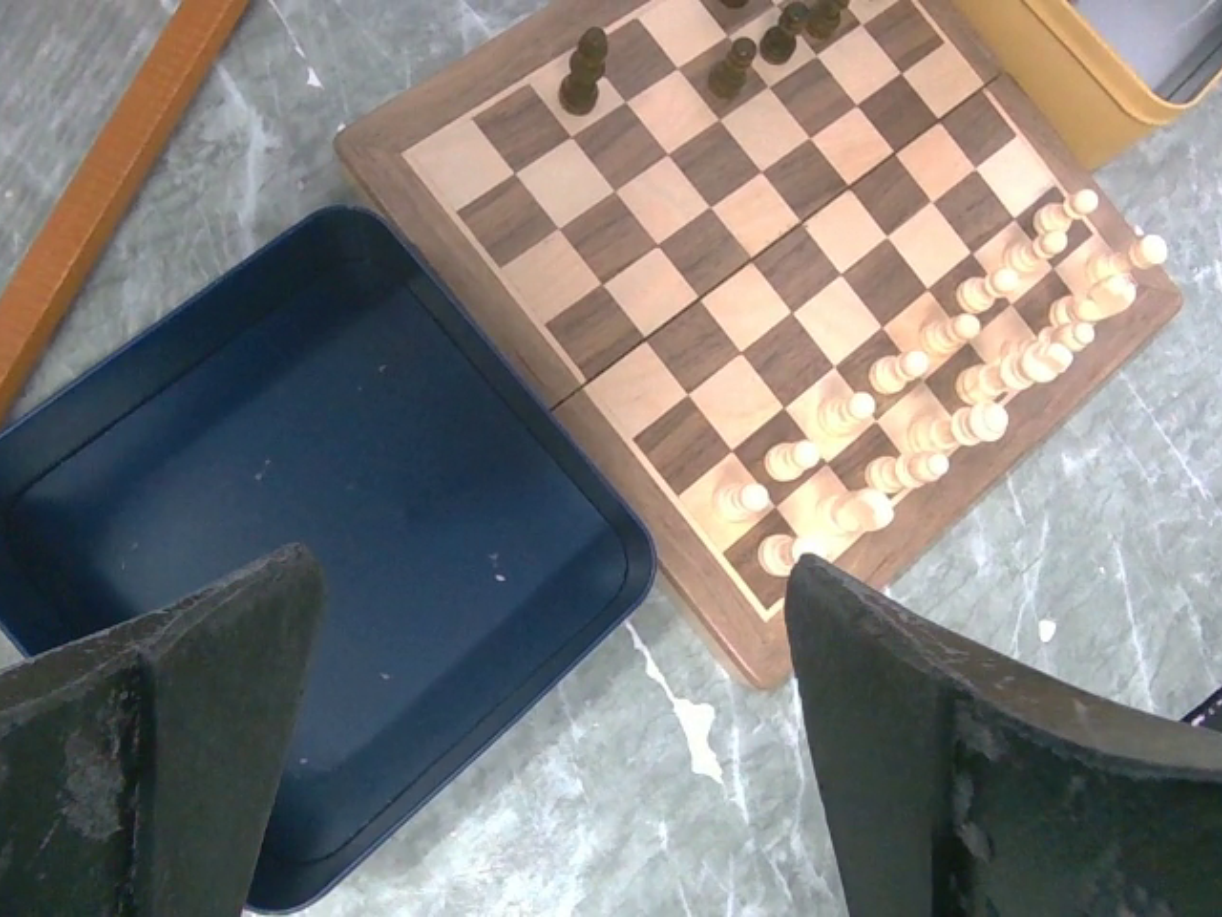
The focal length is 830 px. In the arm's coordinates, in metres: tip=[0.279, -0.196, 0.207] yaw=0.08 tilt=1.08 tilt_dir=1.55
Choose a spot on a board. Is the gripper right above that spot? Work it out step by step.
Board: pixel (695, 247)
Going straight down, the gripper lands at: (484, 590)
Offset right in the picture ≈ 0.084 m
Offset up in the picture ≈ 0.147 m
Picture right, in the arm's axes = (cos(yaw), sin(yaw)) = (cos(0.08), sin(0.08)) = (0.997, 0.080)
Picture up, in the arm's axes = (-sin(yaw), cos(yaw)) = (-0.080, 0.997)
Move = offset right × picture right + offset up × picture up = 0.084 × (0.997, 0.080) + 0.147 × (-0.080, 0.997) = (0.072, 0.153) m
Goal = tip + move = (0.279, -0.196) + (0.072, 0.153) = (0.351, -0.043) m
Length of the move = √(0.072² + 0.153²) = 0.169 m
Lined up (within 0.02 m)? 0.169 ≥ 0.02, so no
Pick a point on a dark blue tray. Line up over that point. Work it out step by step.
Dark blue tray: pixel (314, 415)
Going straight down, the gripper lands at: (484, 590)
Offset right in the picture ≈ -0.072 m
Offset up in the picture ≈ 0.070 m
Picture right, in the arm's axes = (cos(yaw), sin(yaw)) = (cos(0.08), sin(0.08)) = (0.997, 0.080)
Picture up, in the arm's axes = (-sin(yaw), cos(yaw)) = (-0.080, 0.997)
Move = offset right × picture right + offset up × picture up = -0.072 × (0.997, 0.080) + 0.070 × (-0.080, 0.997) = (-0.077, 0.064) m
Goal = tip + move = (0.279, -0.196) + (-0.077, 0.064) = (0.202, -0.132) m
Length of the move = √((-0.077)² + 0.064²) = 0.100 m
Lined up already (within 0.02 m)? 0.100 ≥ 0.02, so no
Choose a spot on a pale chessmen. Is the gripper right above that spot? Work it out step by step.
Pale chessmen: pixel (791, 457)
Going straight down, the gripper lands at: (484, 590)
Offset right in the picture ≈ 0.119 m
Offset up in the picture ≈ 0.054 m
Picture right, in the arm's axes = (cos(yaw), sin(yaw)) = (cos(0.08), sin(0.08)) = (0.997, 0.080)
Picture up, in the arm's axes = (-sin(yaw), cos(yaw)) = (-0.080, 0.997)
Move = offset right × picture right + offset up × picture up = 0.119 × (0.997, 0.080) + 0.054 × (-0.080, 0.997) = (0.114, 0.063) m
Goal = tip + move = (0.279, -0.196) + (0.114, 0.063) = (0.393, -0.133) m
Length of the move = √(0.114² + 0.063²) = 0.130 m
Lined up (within 0.02 m)? 0.130 ≥ 0.02, so no
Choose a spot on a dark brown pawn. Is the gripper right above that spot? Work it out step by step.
Dark brown pawn: pixel (589, 62)
Going straight down, the gripper lands at: (484, 590)
Offset right in the picture ≈ 0.032 m
Offset up in the picture ≈ 0.209 m
Picture right, in the arm's axes = (cos(yaw), sin(yaw)) = (cos(0.08), sin(0.08)) = (0.997, 0.080)
Picture up, in the arm's axes = (-sin(yaw), cos(yaw)) = (-0.080, 0.997)
Move = offset right × picture right + offset up × picture up = 0.032 × (0.997, 0.080) + 0.209 × (-0.080, 0.997) = (0.015, 0.211) m
Goal = tip + move = (0.279, -0.196) + (0.015, 0.211) = (0.294, 0.015) m
Length of the move = √(0.015² + 0.211²) = 0.212 m
Lined up (within 0.02 m)? 0.212 ≥ 0.02, so no
